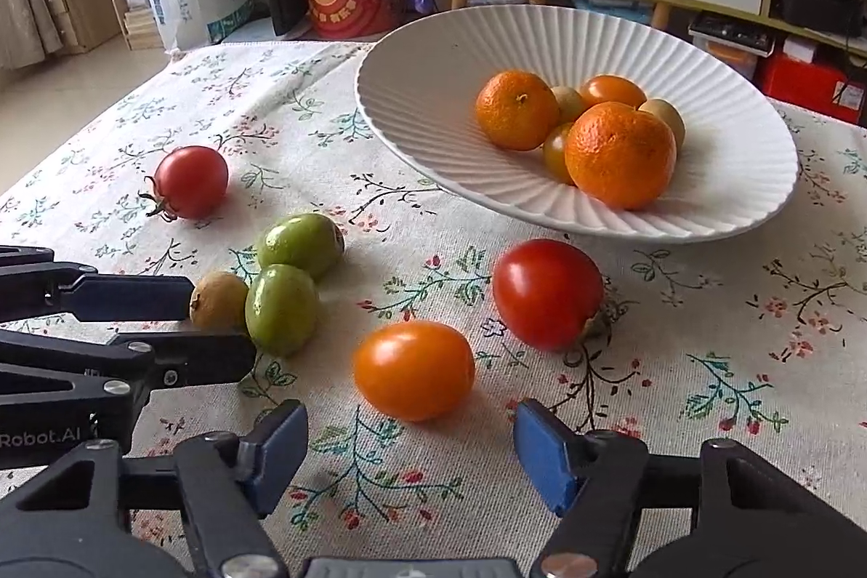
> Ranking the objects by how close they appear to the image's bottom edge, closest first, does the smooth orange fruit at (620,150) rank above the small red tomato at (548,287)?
No
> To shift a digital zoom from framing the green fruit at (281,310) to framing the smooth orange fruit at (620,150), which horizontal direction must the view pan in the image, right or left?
Right
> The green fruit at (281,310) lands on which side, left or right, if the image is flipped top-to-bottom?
Left
